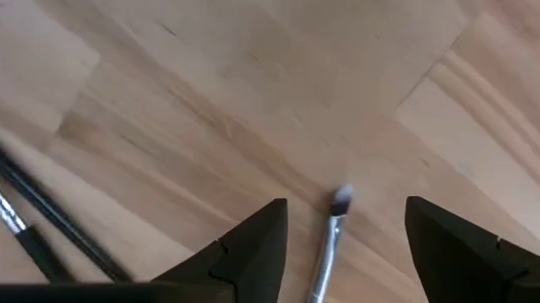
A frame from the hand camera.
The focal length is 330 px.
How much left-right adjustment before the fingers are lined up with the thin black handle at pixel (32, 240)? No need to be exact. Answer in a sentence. To line the gripper up with the thin black handle at pixel (32, 240), it needs to move 12 cm to the left.
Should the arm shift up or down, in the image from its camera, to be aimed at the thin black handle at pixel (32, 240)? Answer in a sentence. For pointing at the thin black handle at pixel (32, 240), the required shift in the wrist image is down.
